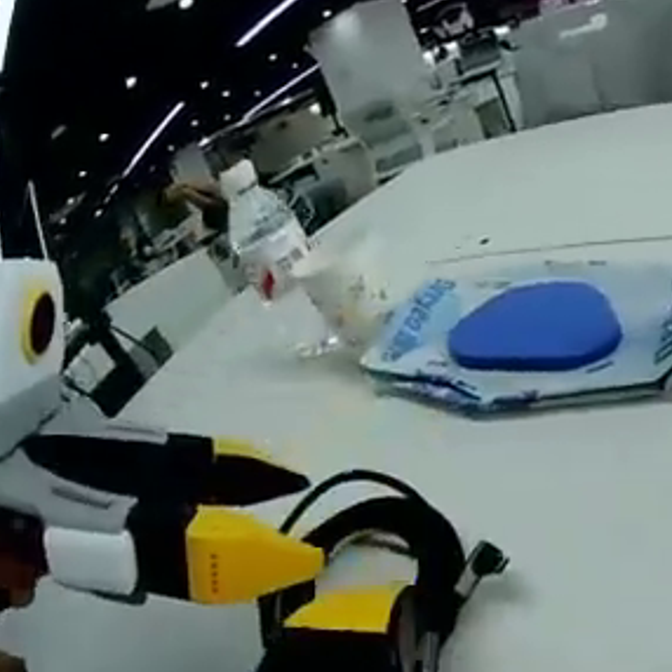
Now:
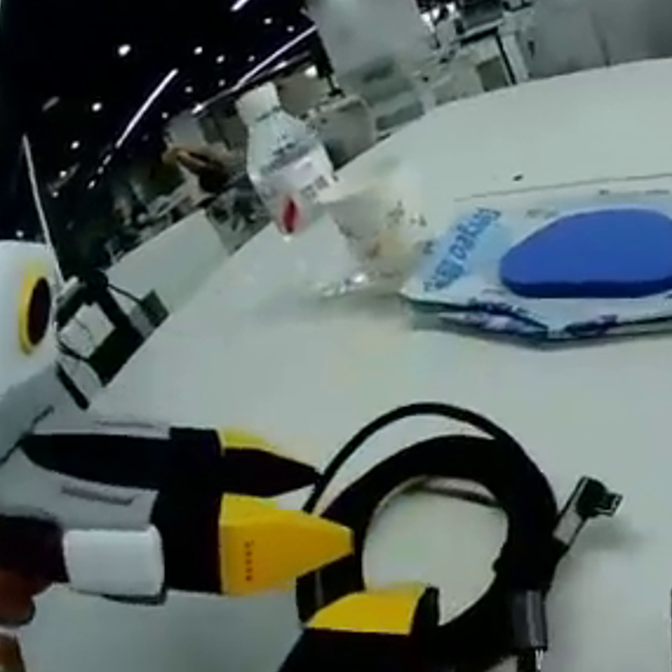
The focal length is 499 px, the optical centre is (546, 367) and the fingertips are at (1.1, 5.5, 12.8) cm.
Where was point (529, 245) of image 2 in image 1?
[477, 317]
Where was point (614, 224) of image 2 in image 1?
[552, 297]
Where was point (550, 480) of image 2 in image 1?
[462, 540]
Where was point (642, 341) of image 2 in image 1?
[564, 414]
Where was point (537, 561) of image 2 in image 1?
[443, 609]
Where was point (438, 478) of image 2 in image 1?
[380, 531]
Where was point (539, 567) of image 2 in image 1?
[445, 614]
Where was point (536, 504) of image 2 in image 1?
[447, 559]
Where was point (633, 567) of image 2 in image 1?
[533, 618]
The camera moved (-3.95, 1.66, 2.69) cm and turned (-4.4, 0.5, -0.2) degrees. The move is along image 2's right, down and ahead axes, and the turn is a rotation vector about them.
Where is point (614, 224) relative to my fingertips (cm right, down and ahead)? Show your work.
Match in image 1: (552, 297)
Lens distortion: small
With the camera's turn undone = (552, 297) rotated by (4.4, -0.5, 0.2) degrees = (548, 257)
Disparity in x = 548 - 614 = -66 px
Pixels from centre = 548 - 546 = 2 px
Depth = (focal length × move right - pixels from centre × move ahead) / disparity = (499 × (-3.95) - 2 × 2.69) / (-66) = (-1971.05 - 5.38) / (-66) = -1976.43 / (-66) = 29.9 cm
Right of the camera ≈ 4.2 cm
Down from the camera ≈ -8.9 cm
From the fingertips = (right, down, depth) - fingertips = (4.2, -8.9, 29.9) - (1.1, 5.5, 12.8) = (3.1, -14.4, 17.1) cm
Between the fingers? no
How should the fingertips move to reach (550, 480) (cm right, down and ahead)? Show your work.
Match in image 1: (462, 540)
Lens distortion: small
With the camera's turn undone = (462, 540) rotated by (4.4, -0.5, 0.2) degrees = (459, 498)
Disparity in x = 459 - 550 = -91 px
Pixels from centre = 459 - 546 = -87 px
Depth = (focal length × move right - pixels from centre × move ahead) / disparity = (499 × (-3.95) - (-87) × 2.69) / (-91) = (-1971.05 - (-234.03)) / (-91) = -1737.02 / (-91) = 19.1 cm
Right of the camera = (x - centre x) × depth / focal length = (550 - 546) × 19.1 / 499 = 0.2 cm
Down from the camera = (y - centre y) × depth / focal length = (480 - 367) × 19.1 / 499 = 4.3 cm
From the fingertips = (right, down, depth) - fingertips = (0.2, 4.3, 19.1) - (1.1, 5.5, 12.8) = (-0.9, -1.2, 6.3) cm
Between the fingers? no
